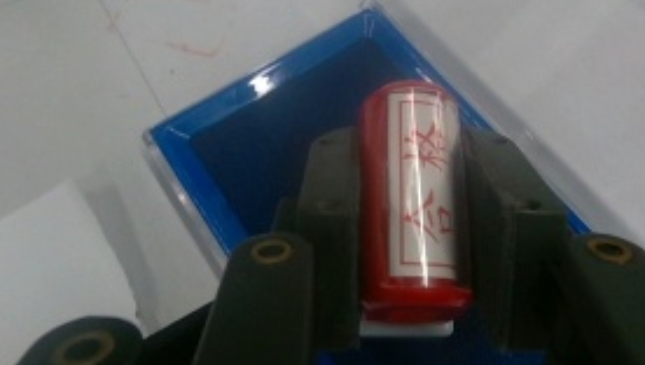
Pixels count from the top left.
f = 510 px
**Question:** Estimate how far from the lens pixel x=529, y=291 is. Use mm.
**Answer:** 74

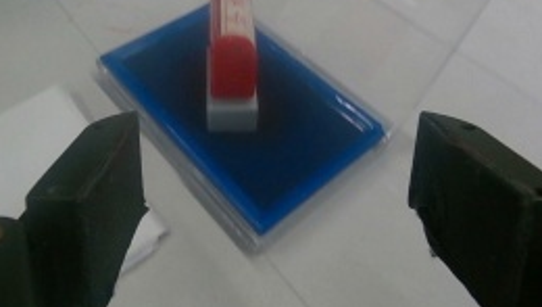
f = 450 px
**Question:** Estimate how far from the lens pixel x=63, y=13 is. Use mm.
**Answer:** 277

